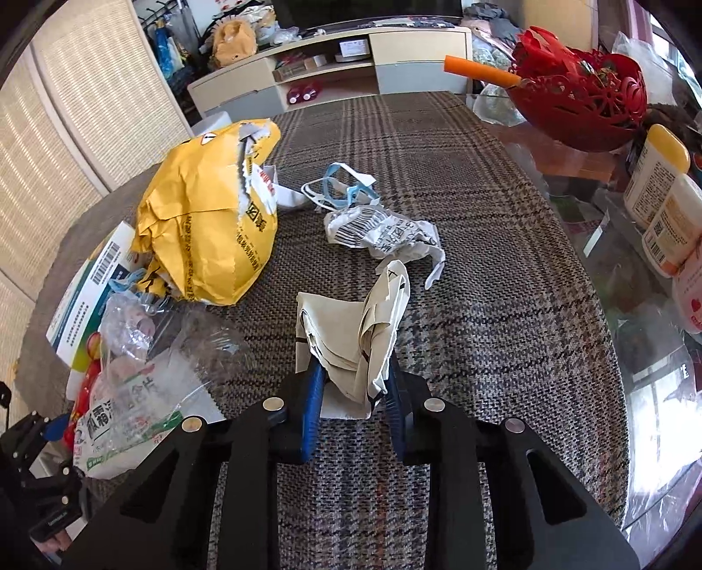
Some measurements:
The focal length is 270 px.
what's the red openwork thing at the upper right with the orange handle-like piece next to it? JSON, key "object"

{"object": "basket or bowl"}

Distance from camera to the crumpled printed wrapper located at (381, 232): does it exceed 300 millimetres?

No.

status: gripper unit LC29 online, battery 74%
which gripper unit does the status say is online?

Unit LC29

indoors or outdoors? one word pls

Indoors

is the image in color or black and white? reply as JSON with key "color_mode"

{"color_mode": "color"}

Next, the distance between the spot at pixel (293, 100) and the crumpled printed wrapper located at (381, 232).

About 1497 millimetres.

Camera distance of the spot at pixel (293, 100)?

About 1202 millimetres.

